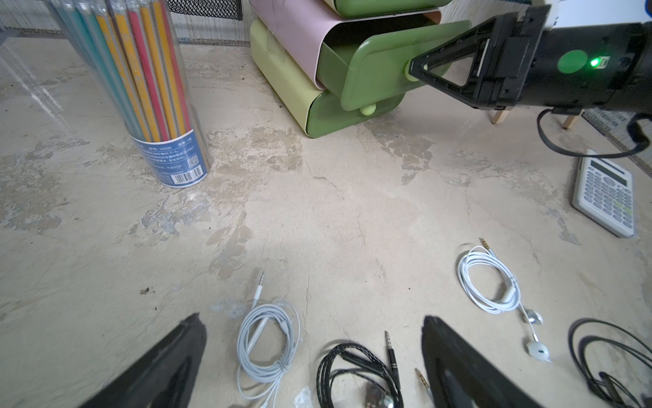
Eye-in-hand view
Judged by distance to the camera, the pencil tub at (123,41) versus the drawer at (367,51) is closer.
To reach the pencil tub at (123,41), the drawer at (367,51) would have to move horizontally in the image, toward the left.
